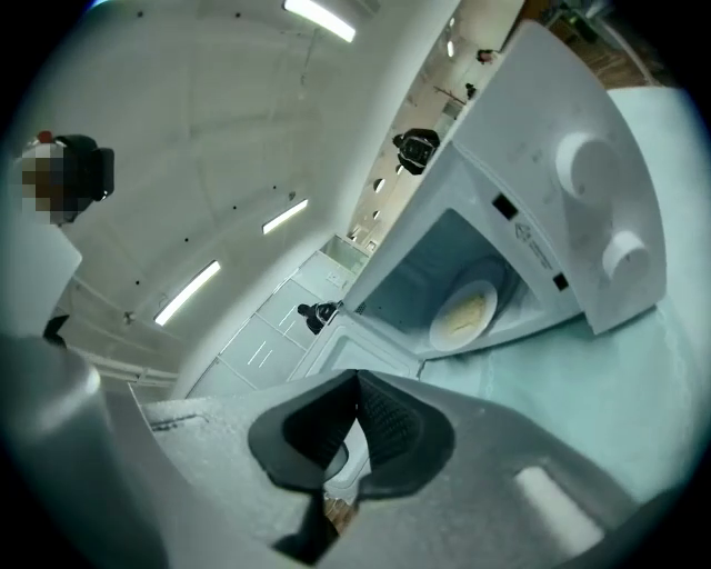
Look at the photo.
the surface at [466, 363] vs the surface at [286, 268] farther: surface at [286, 268]
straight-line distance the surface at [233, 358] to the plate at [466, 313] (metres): 3.61
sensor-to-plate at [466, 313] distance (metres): 0.25
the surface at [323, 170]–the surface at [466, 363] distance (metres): 4.67
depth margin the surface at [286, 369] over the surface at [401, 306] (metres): 2.34
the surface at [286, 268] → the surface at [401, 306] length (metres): 3.86
